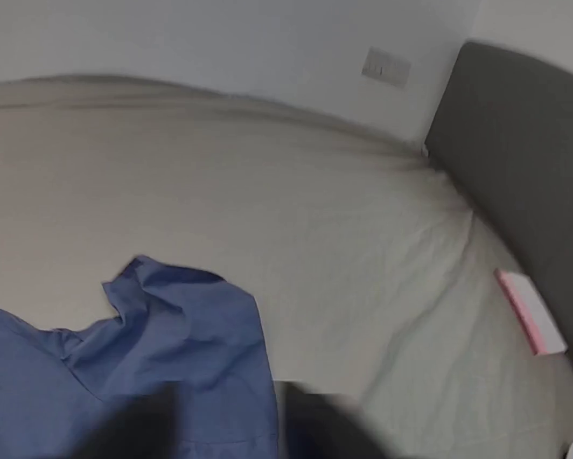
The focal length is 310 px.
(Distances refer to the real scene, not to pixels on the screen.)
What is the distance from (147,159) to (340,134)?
60.4 centimetres

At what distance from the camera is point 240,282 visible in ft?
1.166

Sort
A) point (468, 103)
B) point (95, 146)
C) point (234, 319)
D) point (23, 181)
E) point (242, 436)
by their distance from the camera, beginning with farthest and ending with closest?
1. point (468, 103)
2. point (95, 146)
3. point (23, 181)
4. point (234, 319)
5. point (242, 436)

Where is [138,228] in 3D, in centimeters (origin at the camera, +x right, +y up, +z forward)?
(-19.8, 0.4, 37.6)

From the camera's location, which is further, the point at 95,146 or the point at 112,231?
the point at 95,146

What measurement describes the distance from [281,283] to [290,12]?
0.931m

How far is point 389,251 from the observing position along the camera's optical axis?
496 mm

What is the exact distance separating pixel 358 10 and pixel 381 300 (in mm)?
967

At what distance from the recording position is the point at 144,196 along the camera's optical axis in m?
0.435

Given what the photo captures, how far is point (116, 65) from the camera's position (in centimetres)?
90.2

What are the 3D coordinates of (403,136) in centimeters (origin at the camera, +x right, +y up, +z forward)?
(47.8, 37.3, 115.8)

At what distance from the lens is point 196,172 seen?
525 millimetres

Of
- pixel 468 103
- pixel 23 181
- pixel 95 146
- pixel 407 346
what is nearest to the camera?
pixel 407 346

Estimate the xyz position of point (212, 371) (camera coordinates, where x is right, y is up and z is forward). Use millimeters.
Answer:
(-63, -127, 248)

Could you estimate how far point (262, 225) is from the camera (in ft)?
1.489

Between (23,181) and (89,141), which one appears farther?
(89,141)

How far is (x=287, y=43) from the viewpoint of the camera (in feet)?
3.059

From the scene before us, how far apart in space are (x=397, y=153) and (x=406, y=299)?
66.9 cm

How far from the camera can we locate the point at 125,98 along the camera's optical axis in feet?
2.550

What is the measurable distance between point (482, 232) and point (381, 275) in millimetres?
457

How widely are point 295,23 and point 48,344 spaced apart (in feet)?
3.557

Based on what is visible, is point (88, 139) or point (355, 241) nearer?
point (355, 241)

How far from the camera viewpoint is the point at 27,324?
0.221 metres
